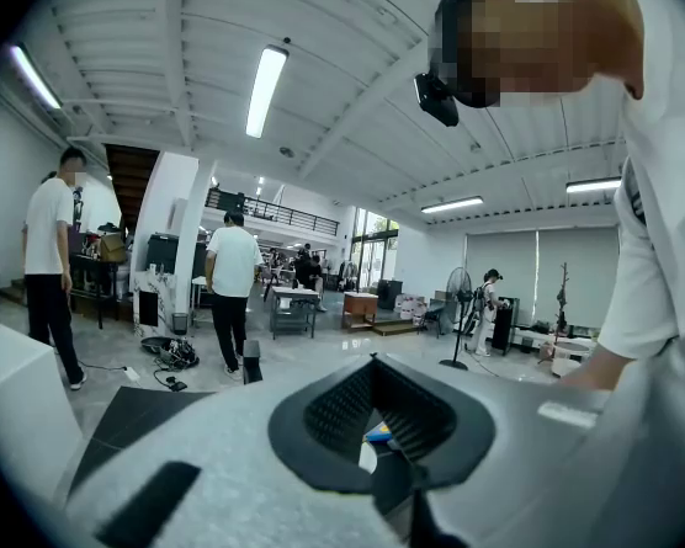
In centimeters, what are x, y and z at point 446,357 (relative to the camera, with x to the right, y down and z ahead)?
(160.5, 134.8, 252.1)

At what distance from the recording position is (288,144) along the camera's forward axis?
240.2cm

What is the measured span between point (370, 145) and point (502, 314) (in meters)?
3.692

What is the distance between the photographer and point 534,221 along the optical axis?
255.9 cm

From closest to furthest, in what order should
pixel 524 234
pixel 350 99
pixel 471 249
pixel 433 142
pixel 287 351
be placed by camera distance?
pixel 350 99, pixel 433 142, pixel 287 351, pixel 524 234, pixel 471 249

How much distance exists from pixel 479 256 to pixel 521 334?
2.019 meters

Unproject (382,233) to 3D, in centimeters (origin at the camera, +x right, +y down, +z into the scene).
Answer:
(103.4, -106.4, 467.8)

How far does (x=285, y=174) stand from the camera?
3.012m

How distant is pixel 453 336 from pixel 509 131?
388.1 centimetres

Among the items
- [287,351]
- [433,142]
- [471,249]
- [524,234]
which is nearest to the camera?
[433,142]

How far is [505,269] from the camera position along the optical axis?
3.265m

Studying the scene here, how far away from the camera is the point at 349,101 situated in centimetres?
149.4

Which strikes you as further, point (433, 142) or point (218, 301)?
point (433, 142)

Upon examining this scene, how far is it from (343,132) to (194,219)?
2.480 meters

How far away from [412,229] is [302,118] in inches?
157.10

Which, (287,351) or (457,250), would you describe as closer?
(287,351)

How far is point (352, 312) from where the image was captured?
137.65 inches

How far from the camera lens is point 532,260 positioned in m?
2.752

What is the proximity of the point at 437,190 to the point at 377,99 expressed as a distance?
2018 mm

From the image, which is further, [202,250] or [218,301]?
[202,250]

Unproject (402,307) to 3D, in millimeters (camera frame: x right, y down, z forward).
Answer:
(1511, 863, 4544)

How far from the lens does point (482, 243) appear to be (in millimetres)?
3702

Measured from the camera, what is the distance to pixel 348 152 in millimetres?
2405
